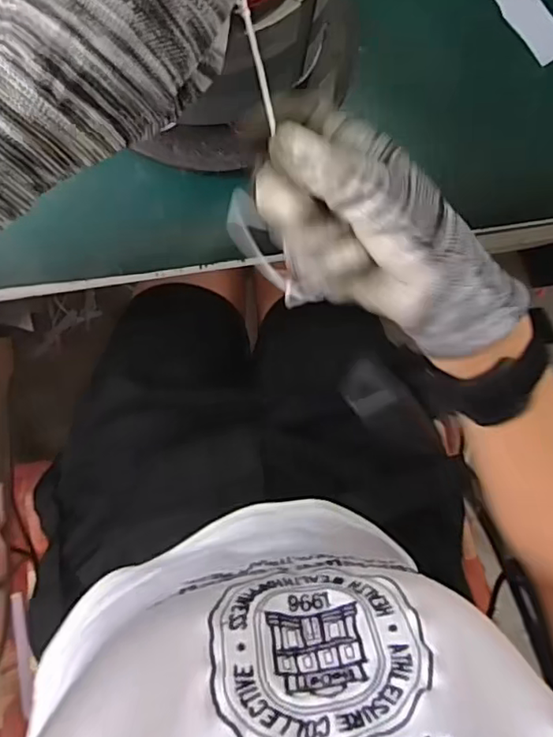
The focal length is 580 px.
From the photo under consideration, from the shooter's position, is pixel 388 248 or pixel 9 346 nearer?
pixel 388 248

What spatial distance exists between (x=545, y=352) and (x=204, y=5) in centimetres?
23.4

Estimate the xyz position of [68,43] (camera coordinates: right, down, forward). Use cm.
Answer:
(-7.5, -11.8, 18.9)

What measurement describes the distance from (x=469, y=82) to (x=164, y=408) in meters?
0.374

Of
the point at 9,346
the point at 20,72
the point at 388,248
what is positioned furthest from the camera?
the point at 9,346

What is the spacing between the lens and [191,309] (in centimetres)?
53.7

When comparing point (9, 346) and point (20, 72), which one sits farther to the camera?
point (9, 346)

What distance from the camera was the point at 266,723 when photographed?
9.65 inches

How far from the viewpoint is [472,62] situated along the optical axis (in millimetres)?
399

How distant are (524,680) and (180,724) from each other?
13.7cm

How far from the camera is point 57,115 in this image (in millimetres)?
206

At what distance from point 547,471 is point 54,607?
35.3 centimetres

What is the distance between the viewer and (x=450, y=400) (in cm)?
30.9

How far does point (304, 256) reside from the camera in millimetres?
271

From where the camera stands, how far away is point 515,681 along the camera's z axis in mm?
265

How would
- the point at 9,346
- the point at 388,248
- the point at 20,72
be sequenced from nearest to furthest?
1. the point at 20,72
2. the point at 388,248
3. the point at 9,346

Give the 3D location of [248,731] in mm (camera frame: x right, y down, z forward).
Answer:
(-9, 121, 242)

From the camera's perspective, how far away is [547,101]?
0.391 m

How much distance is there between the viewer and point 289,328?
1.982 feet

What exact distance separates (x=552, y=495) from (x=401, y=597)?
0.108 m

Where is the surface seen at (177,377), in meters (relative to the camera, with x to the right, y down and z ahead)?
(-0.086, -0.003, 0.532)

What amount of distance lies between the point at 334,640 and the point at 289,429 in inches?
10.89
